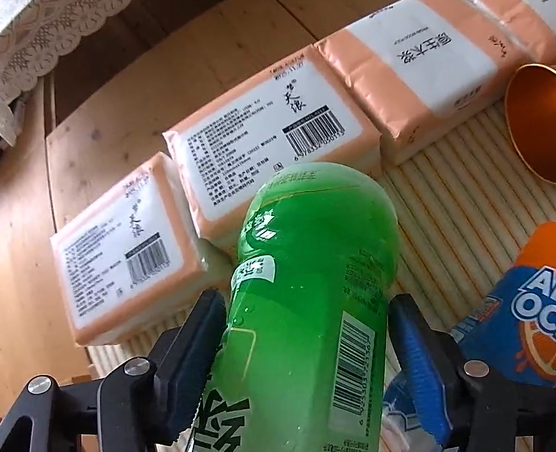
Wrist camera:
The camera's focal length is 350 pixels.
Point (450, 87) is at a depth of 162 mm.
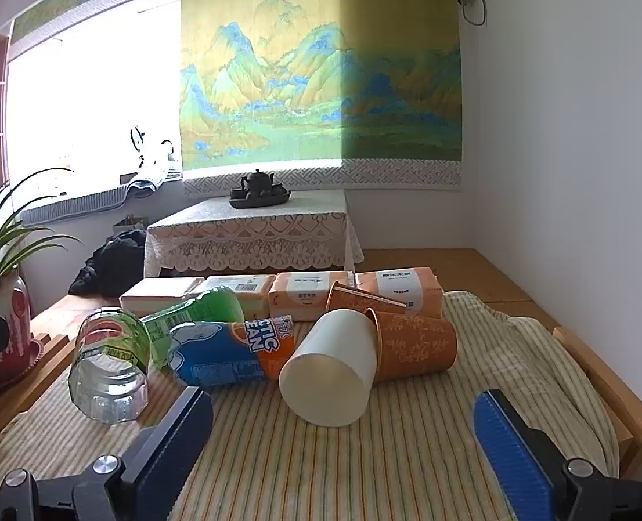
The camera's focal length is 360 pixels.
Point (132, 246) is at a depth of 1350 mm.
